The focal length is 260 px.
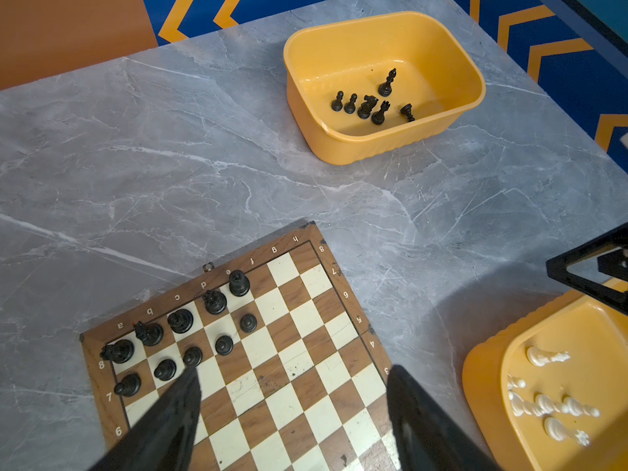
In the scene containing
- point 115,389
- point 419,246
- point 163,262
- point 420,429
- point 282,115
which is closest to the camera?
point 420,429

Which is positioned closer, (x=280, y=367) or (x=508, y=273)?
(x=280, y=367)

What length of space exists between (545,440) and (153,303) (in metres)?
0.40

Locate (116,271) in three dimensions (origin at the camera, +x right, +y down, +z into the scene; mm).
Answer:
(-199, 34, 252)

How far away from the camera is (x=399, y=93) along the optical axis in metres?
0.40

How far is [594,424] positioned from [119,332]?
47.9 centimetres

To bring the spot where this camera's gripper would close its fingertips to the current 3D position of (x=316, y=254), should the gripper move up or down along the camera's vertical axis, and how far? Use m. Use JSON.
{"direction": "up", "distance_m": 0.030}

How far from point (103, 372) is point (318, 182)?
27.7cm

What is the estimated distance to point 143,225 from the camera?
10.70 inches

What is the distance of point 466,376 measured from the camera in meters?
0.28

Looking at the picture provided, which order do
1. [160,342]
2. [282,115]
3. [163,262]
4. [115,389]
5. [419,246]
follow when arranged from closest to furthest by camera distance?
[115,389]
[160,342]
[163,262]
[419,246]
[282,115]

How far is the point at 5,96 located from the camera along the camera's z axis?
0.28 meters

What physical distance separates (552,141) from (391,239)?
332 mm

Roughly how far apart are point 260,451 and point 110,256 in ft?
0.73

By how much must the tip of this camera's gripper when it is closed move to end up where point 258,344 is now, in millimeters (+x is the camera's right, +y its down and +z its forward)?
(-45, 45, 150)

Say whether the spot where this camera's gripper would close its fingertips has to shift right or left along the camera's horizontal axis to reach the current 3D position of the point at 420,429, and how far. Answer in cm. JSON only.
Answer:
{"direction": "right", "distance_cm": 3.7}

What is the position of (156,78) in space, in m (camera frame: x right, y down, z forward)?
(-0.210, -0.196, 0.334)

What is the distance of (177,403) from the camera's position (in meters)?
0.07

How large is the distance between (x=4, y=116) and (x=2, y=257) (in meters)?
0.16

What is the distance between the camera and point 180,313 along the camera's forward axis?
22.8cm

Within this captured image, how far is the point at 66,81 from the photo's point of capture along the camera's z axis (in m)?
0.31

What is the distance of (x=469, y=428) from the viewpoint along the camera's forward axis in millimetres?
275

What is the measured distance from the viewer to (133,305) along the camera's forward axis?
9.66 inches

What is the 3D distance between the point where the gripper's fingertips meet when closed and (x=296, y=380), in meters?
0.16

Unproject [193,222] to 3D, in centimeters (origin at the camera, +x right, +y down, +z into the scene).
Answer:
(-13.4, -1.4, 28.4)

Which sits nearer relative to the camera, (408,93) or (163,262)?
(163,262)
